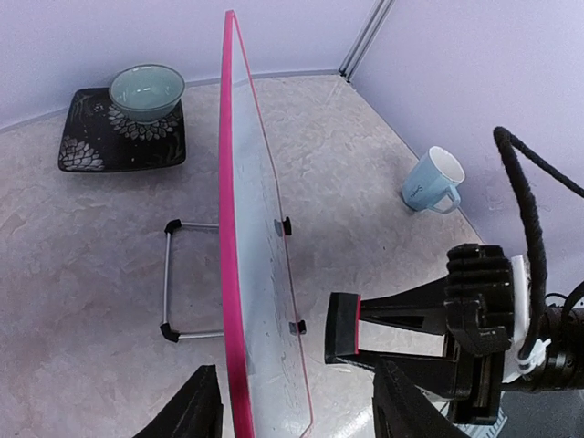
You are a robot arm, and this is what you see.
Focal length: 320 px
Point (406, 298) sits 18.7 cm from the camera.
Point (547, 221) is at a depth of 55.5 cm.
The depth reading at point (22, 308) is 27.3 cm.
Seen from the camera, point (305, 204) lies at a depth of 50.4 cm.
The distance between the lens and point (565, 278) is 54.5 cm.
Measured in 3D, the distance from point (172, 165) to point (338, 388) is 37.0 cm.
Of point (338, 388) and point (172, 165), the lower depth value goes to point (338, 388).
